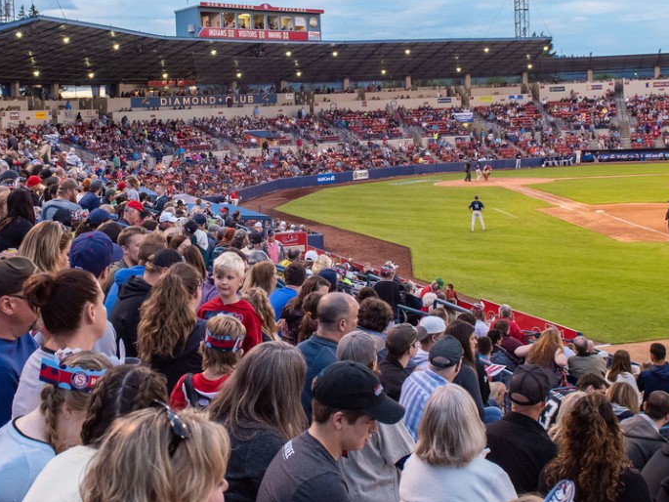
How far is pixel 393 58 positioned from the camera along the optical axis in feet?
242

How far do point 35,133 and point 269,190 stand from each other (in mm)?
15113

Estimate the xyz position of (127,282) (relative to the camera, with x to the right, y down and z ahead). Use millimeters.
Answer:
(-1771, 266, 7380)

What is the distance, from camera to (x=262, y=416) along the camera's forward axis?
4445mm

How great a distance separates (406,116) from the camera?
76355 mm

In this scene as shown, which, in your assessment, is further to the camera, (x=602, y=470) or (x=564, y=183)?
(x=564, y=183)

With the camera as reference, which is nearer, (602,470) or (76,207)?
(602,470)

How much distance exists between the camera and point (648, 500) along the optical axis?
16.5 feet

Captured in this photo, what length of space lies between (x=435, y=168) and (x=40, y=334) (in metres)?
61.0

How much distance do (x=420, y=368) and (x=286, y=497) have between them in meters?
3.11

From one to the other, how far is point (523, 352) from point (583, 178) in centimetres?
4596

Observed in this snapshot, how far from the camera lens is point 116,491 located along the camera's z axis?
2.68m

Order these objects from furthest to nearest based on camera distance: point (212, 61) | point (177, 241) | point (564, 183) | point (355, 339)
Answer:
point (212, 61) > point (564, 183) > point (177, 241) > point (355, 339)

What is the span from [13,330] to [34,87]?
213ft

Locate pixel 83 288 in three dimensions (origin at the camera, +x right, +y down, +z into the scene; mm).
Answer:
(-1283, 190, 4402)

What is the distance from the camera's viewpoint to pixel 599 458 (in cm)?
496

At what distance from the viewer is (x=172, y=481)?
2734 millimetres

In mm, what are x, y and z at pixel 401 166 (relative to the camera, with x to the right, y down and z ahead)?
(4892, -6276, 64275)

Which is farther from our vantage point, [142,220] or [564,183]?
[564,183]

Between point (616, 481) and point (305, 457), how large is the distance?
1.97 meters

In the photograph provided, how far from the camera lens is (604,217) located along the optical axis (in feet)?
122

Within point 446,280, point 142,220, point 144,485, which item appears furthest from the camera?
point 446,280

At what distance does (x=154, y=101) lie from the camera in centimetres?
6725
